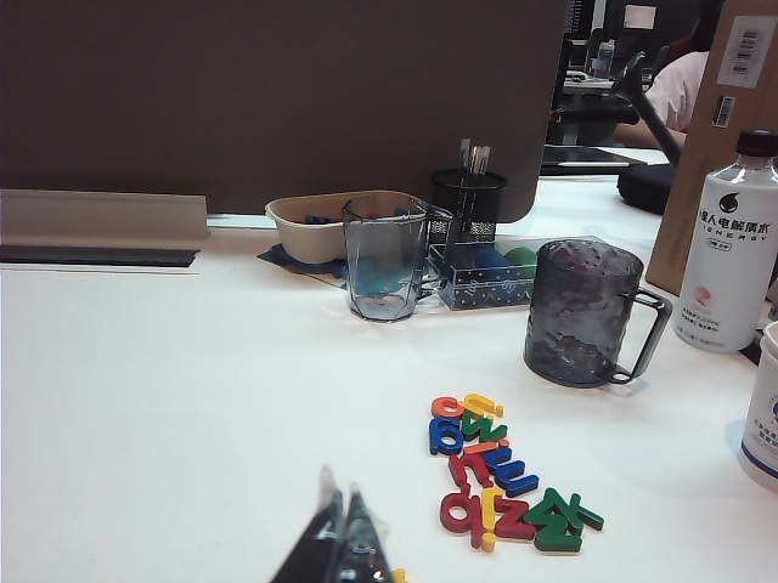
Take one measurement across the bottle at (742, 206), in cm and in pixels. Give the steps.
Physical size ≈ 19.4 cm
Edges: (710, 350), (760, 129)
Size in the image = √((760 - 710)² + (350 - 129)²) = 227 px
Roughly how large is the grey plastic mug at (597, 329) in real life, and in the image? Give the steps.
Physical size ≈ 11.4 cm
Edges: (589, 386), (609, 245)
Size in the image = √((609 - 589)² + (386 - 245)²) = 142 px
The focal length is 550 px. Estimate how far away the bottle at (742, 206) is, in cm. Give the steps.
Distance from the camera = focal length · physical size / size in the image = 550 · 19.4 / 227 = 47.0 cm
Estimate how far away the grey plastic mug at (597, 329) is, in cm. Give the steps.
Distance from the camera = focal length · physical size / size in the image = 550 · 11.4 / 142 = 44.2 cm
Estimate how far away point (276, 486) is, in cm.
32.8
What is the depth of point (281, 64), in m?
0.638
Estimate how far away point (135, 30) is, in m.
0.617
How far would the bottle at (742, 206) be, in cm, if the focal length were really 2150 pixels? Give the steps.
Distance from the camera = focal length · physical size / size in the image = 2150 · 19.4 / 227 = 183.7 cm
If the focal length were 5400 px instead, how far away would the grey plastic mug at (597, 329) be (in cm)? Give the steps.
Distance from the camera = focal length · physical size / size in the image = 5400 · 11.4 / 142 = 433.5 cm
